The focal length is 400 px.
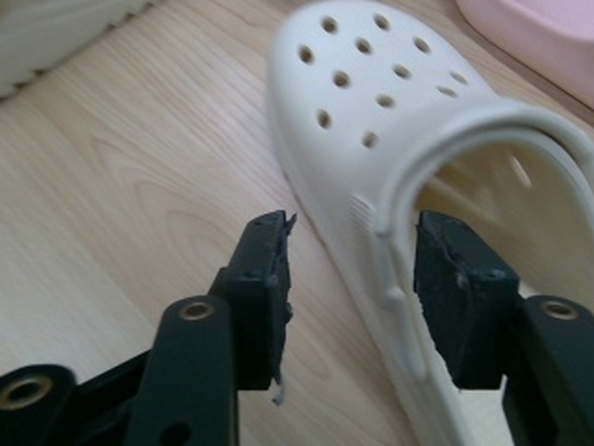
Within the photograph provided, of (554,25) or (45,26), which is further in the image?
(45,26)

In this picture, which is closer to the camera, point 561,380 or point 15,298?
point 561,380

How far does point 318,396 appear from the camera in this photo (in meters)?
0.192

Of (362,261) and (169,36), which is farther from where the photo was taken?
(169,36)

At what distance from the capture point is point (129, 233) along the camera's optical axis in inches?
9.26

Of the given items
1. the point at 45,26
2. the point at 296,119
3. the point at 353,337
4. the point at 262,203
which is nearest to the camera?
the point at 296,119

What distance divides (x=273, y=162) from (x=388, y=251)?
150mm

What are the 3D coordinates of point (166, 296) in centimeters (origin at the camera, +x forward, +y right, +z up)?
(21.9, -6.9, -3.9)

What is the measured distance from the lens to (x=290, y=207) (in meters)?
0.226

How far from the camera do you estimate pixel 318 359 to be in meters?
0.197

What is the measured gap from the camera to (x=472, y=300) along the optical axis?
0.071 metres

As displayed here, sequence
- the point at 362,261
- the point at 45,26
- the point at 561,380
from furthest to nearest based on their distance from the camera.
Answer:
the point at 45,26 > the point at 362,261 > the point at 561,380

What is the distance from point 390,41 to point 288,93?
0.174ft

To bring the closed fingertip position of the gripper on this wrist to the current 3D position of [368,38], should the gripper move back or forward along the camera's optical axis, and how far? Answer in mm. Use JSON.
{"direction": "forward", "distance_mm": 70}

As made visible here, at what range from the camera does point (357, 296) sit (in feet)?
0.643

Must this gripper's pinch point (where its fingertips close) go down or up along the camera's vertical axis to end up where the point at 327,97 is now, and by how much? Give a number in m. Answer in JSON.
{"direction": "up", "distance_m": 0.060}

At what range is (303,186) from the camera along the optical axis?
203 mm

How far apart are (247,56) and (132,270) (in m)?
0.152

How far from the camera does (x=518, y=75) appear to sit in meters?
0.233

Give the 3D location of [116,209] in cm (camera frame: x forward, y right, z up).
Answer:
(24.2, -10.5, 0.8)

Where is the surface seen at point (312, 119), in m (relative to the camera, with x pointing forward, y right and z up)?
(0.169, 0.007, 0.043)

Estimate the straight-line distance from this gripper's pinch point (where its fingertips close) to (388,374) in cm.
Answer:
10.6

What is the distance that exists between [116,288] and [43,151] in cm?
10.9

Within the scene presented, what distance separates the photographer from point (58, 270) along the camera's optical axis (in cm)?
23.3

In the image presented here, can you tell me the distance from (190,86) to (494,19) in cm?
19.1

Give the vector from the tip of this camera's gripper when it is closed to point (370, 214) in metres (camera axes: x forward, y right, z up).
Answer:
(0.005, 0.006, 0.009)

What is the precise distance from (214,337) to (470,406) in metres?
0.160
